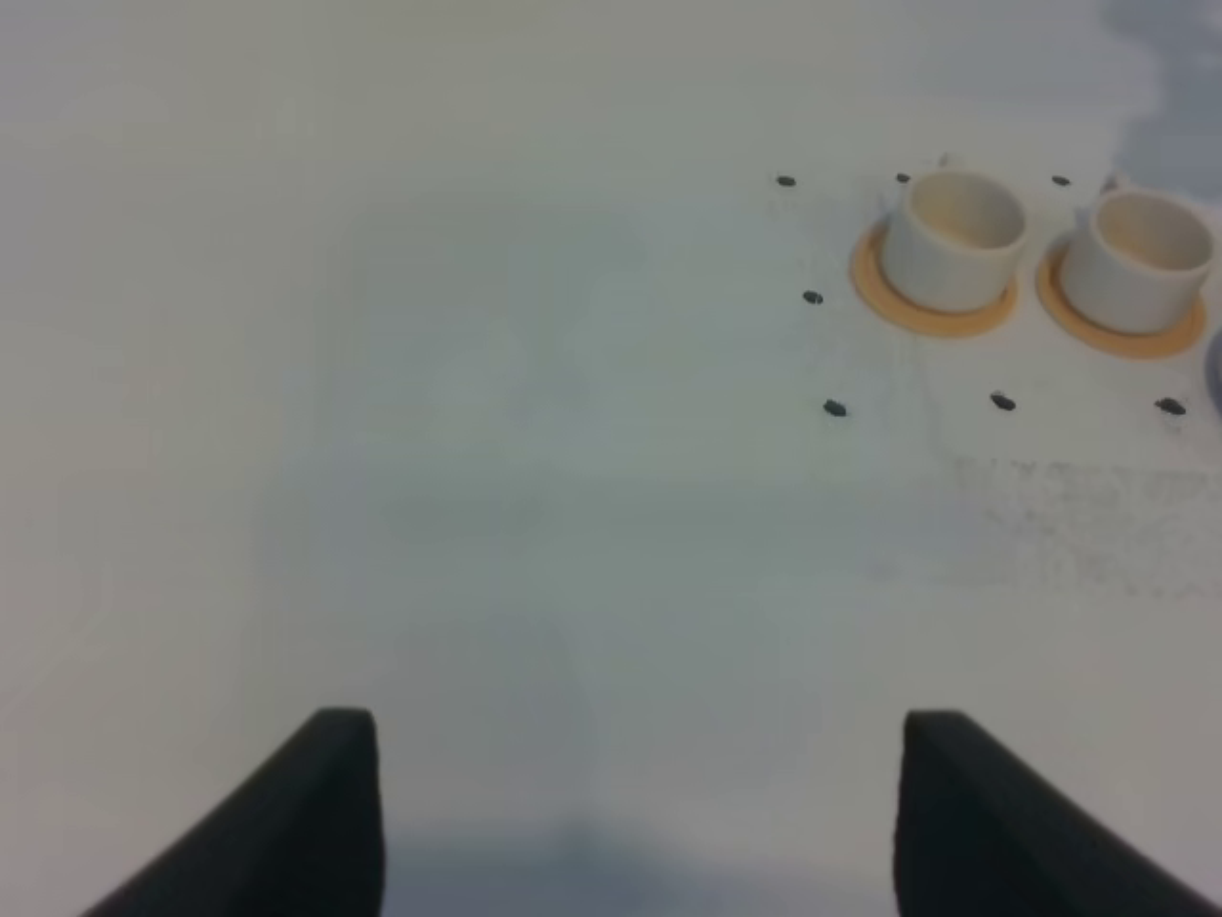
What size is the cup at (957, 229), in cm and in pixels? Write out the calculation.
Physical size ≈ 5.7 cm
Edge pixels: (928, 309), (979, 173)
Size in the image = √((979 − 928)² + (309 − 173)²) = 145 px
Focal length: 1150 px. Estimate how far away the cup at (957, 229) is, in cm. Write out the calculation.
Distance = focal length × physical size ÷ size in the image = 1150 × 5.7 ÷ 145 = 45.2 cm
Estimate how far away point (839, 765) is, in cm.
33.3
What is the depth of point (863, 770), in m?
0.333
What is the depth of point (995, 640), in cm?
36.2
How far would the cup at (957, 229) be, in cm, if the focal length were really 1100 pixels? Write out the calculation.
Distance = focal length × physical size ÷ size in the image = 1100 × 5.7 ÷ 145 = 43.2 cm
